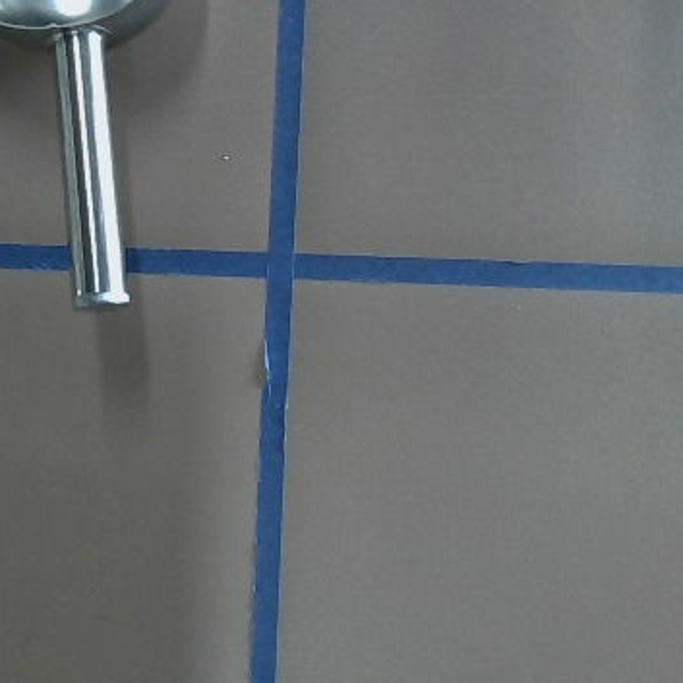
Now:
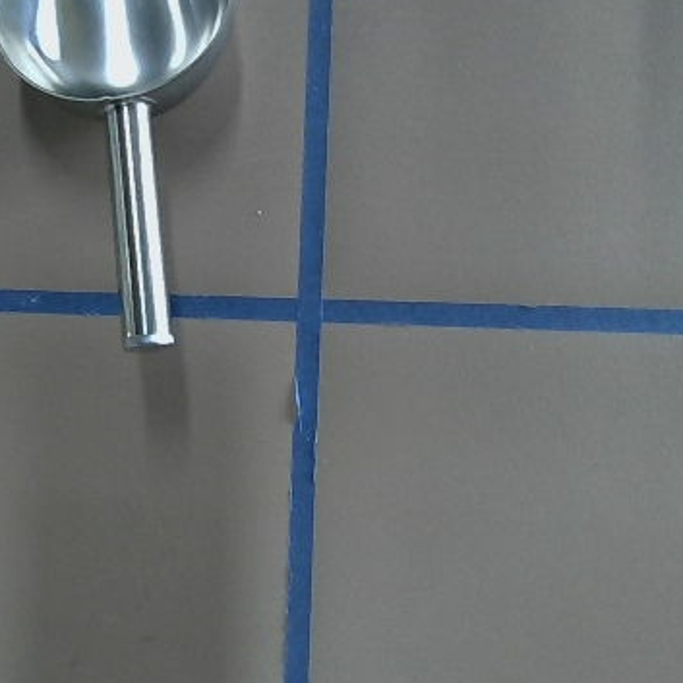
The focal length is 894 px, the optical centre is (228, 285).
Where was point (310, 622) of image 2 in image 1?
[278, 599]
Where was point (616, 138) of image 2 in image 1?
[616, 79]
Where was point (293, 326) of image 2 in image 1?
[261, 282]
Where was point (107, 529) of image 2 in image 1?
[60, 501]
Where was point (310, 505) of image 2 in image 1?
[279, 476]
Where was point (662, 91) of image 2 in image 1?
[667, 28]
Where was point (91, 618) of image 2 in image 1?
[43, 595]
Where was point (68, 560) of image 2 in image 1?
[18, 534]
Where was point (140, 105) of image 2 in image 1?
[92, 35]
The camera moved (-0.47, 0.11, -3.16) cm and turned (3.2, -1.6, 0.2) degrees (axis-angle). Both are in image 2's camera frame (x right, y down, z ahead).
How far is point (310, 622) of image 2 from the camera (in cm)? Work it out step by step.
Same point in image 1: (278, 599)
Lens distortion: small
With the camera's turn undone = (278, 599) rotated by (-3.2, 1.6, -0.2) degrees = (306, 657)
Shift in y = 657 − 622 = 35 px
Pixels from centre = 657 − 285 = 372 px
Depth = (focal length × move down − pixels from centre × move ahead) / shift = (894 × 0.11 − 372 × (-3.16)) / 35 = (98.34 − (-1175.52)) / 35 = 1273.86 / 35 = 36.4 cm
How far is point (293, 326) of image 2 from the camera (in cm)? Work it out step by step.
Same point in image 1: (261, 282)
Lens distortion: small
With the camera's turn undone = (261, 282) rotated by (-3.2, 1.6, -0.2) degrees = (286, 332)
Shift in x = 286 − 293 = -7 px, too small to triangulate
Depth ≈ 37.5 cm
